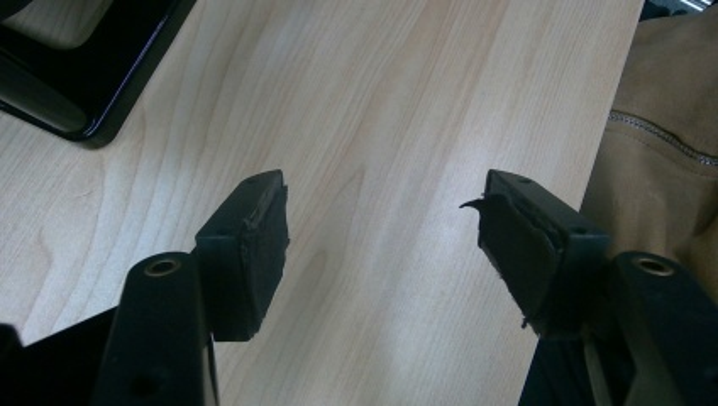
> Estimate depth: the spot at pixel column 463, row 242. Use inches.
Maybe 8.0 in.
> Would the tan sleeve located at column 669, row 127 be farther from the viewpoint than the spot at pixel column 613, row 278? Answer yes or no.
yes
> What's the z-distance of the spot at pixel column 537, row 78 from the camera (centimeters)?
That's 22.4 cm.
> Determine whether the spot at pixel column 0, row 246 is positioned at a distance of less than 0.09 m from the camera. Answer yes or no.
no
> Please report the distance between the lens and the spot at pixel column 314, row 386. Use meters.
Looks like 0.184 m.
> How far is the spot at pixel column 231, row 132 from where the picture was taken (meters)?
0.198 m or so.
